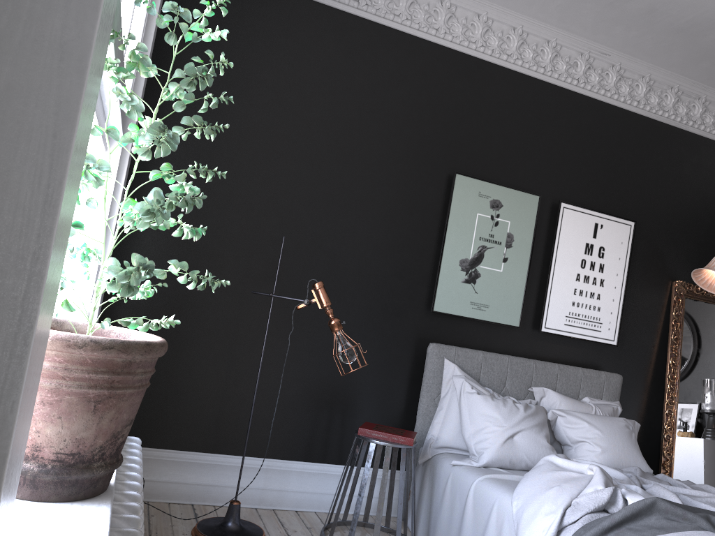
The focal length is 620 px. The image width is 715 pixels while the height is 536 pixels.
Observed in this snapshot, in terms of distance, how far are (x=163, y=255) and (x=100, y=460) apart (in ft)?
9.45

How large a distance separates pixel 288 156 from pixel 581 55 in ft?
8.58

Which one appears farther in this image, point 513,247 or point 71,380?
point 513,247

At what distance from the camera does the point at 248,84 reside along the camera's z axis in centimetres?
420

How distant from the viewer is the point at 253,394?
4.21 metres

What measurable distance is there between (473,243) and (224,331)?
6.45 ft

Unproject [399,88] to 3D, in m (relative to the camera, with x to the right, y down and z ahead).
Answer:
(0.31, -1.41, 4.57)

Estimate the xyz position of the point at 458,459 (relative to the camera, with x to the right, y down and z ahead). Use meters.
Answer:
(0.66, 1.17, 4.05)

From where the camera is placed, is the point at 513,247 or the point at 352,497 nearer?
the point at 352,497

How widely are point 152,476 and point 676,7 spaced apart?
4.77 m

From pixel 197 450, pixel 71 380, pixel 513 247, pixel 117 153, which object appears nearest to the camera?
pixel 71 380

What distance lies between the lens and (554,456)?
11.7ft

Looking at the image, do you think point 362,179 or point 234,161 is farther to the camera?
point 362,179

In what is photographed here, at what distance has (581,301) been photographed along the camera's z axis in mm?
5056

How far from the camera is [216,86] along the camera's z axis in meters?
4.13

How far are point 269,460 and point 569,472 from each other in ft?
6.46

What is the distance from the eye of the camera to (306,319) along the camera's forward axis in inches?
171

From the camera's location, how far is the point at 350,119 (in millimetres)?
4442

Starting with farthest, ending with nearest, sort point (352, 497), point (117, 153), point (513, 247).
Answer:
point (513, 247), point (352, 497), point (117, 153)

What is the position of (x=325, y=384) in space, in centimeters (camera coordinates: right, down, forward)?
(-23, 74, 438)

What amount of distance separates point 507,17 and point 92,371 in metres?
4.51

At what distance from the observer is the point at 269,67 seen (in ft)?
13.9

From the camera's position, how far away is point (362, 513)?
4430 mm
